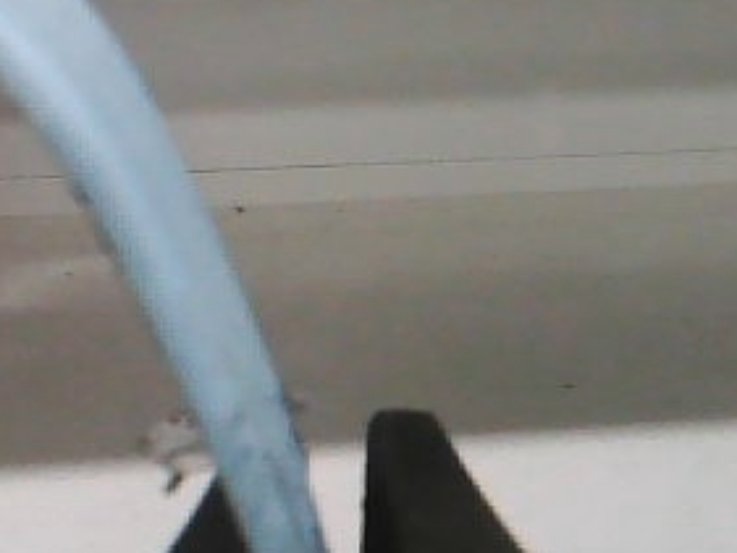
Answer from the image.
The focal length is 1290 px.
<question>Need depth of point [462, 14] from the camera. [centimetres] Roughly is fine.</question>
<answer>Point [462, 14] has a depth from the camera of 61 centimetres.</answer>
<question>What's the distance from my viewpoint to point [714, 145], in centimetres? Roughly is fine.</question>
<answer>Measured from the camera, point [714, 145] is 66 centimetres away.</answer>
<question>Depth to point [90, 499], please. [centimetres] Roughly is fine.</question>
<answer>The camera is separated from point [90, 499] by 44 centimetres.</answer>
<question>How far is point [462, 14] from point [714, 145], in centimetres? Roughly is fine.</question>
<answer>From point [462, 14] to point [714, 145] it is 15 centimetres.</answer>
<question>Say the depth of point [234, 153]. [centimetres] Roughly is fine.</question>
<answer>The distance from the camera to point [234, 153] is 64 centimetres.</answer>
